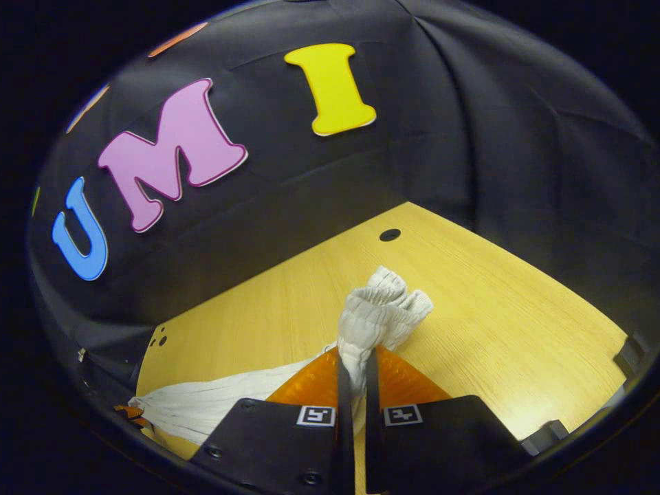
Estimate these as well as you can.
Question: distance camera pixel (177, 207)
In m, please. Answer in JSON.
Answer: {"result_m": 0.45}

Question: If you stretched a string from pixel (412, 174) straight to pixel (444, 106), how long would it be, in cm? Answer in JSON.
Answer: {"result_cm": 28}

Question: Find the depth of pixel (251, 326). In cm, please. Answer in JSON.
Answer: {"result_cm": 45}

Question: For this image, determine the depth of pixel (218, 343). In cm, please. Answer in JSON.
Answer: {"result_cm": 44}

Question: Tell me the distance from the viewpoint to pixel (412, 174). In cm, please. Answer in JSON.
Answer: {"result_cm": 61}

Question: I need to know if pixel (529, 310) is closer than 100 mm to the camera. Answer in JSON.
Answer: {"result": false}

